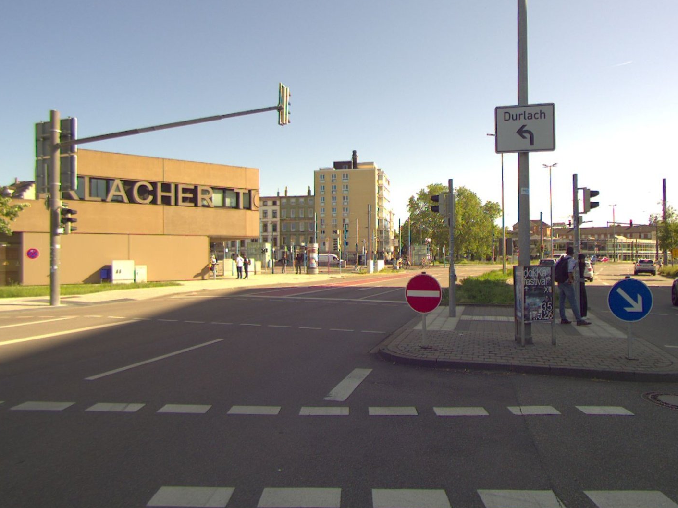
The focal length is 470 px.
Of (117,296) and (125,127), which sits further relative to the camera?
(117,296)

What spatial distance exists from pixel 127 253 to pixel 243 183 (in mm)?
8714

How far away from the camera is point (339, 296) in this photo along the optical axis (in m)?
17.1

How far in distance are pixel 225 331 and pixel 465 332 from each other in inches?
178

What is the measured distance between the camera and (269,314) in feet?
38.2

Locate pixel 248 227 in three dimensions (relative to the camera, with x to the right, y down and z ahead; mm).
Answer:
(-6261, -1780, 33553)

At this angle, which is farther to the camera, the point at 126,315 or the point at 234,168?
the point at 234,168

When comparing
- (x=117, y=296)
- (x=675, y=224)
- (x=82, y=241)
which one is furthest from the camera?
(x=675, y=224)

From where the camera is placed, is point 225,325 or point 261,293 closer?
point 225,325

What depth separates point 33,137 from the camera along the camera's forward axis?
17091mm

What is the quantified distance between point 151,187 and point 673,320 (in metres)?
28.2

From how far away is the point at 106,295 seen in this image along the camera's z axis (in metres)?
18.1

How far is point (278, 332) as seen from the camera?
30.5 feet

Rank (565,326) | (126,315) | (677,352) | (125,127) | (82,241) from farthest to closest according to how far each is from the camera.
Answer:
(82,241) → (125,127) → (126,315) → (565,326) → (677,352)

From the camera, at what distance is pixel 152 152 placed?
98.7ft

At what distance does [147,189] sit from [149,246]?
3.41 m

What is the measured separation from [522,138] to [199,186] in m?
27.1

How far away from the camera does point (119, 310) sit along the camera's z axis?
12.2 m

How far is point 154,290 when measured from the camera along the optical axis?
19983mm

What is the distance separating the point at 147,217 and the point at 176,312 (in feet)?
65.0

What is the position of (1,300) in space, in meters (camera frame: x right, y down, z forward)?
(-10.72, 1.43, 15.74)

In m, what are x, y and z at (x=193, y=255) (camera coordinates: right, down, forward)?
(-9.43, 0.08, 31.45)

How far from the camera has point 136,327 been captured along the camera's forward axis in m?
9.42
